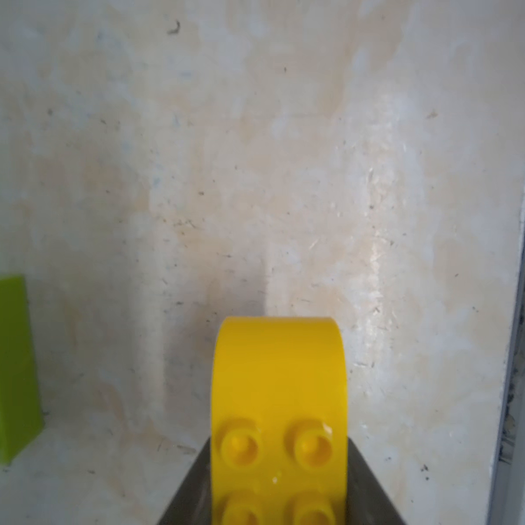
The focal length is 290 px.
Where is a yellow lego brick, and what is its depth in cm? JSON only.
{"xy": [279, 401], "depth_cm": 6.4}
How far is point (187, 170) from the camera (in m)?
0.108
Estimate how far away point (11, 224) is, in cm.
10.7
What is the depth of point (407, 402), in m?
0.132
